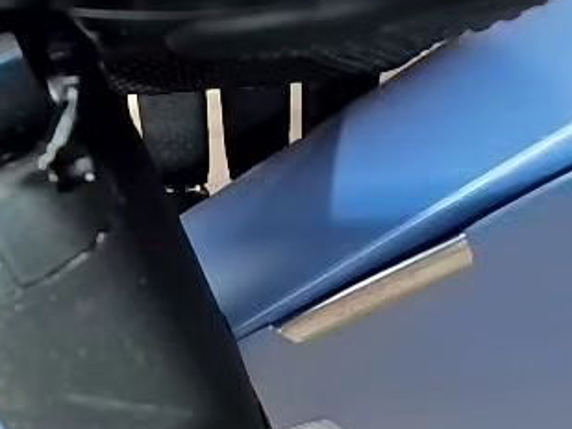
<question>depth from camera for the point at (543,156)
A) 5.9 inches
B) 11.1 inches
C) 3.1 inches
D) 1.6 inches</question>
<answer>C)</answer>
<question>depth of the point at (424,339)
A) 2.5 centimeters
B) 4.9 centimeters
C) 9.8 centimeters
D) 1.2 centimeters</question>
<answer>C)</answer>
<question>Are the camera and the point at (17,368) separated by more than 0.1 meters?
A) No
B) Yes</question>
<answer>A)</answer>
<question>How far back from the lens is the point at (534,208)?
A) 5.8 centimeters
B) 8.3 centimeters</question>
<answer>B)</answer>
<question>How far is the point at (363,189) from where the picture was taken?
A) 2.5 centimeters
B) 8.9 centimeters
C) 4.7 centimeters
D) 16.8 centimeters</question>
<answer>B)</answer>
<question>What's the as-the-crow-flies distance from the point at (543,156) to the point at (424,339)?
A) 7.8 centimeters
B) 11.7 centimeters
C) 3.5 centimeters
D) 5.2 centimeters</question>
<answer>C)</answer>
